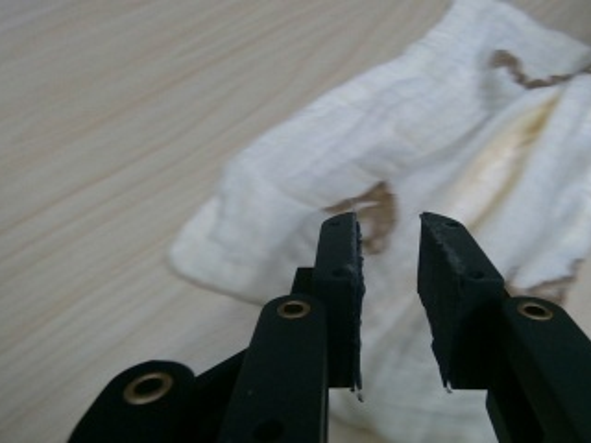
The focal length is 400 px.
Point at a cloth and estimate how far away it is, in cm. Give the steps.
Location: (444, 139)
Endpoints: (309, 106), (578, 267)
Apparent size = √((578 − 309)² + (267 − 106)²) = 313 px
Real size ≈ 16.2 cm
Depth = focal length × real size ÷ apparent size = 400 × 16.2 ÷ 313 = 20.7 cm
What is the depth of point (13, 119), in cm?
21.6
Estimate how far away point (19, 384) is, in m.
0.152
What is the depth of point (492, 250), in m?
0.187
